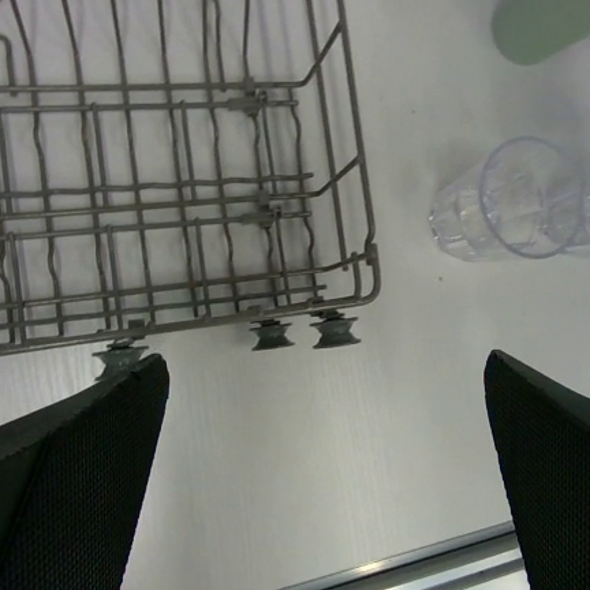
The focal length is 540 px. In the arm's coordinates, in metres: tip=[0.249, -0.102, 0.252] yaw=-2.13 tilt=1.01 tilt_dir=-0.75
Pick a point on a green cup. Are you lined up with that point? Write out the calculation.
Green cup: at (555, 7)
Going straight down, the gripper lands at: (229, 356)
Gap right in the picture ≈ 0.223 m
Gap up in the picture ≈ 0.251 m
Picture right, in the arm's axes = (cos(yaw), sin(yaw)) = (cos(-2.13), sin(-2.13)) = (-0.531, -0.848)
Picture up, in the arm's axes = (-sin(yaw), cos(yaw)) = (0.848, -0.531)
Move = gap right × picture right + gap up × picture up = 0.223 × (-0.531, -0.848) + 0.251 × (0.848, -0.531) = (0.094, -0.322) m
New position = tip + move = (0.249, -0.102) + (0.094, -0.322) = (0.343, -0.424) m
Length of the move = √(0.094² + (-0.322)²) = 0.335 m
Lined up (within 0.02 m)? 0.335 ≥ 0.02, so no
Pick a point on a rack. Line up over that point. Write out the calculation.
Rack: at (108, 171)
Going straight down, the gripper lands at: (229, 356)
Gap right in the picture ≈ -0.083 m
Gap up in the picture ≈ 0.126 m
Picture right, in the arm's axes = (cos(yaw), sin(yaw)) = (cos(-2.13), sin(-2.13)) = (-0.531, -0.848)
Picture up, in the arm's axes = (-sin(yaw), cos(yaw)) = (0.848, -0.531)
Move = gap right × picture right + gap up × picture up = -0.083 × (-0.531, -0.848) + 0.126 × (0.848, -0.531) = (0.151, 0.003) m
New position = tip + move = (0.249, -0.102) + (0.151, 0.003) = (0.400, -0.099) m
Length of the move = √(0.151² + 0.003²) = 0.151 m
Lined up before moving (within 0.02 m)? 0.151 ≥ 0.02, so no
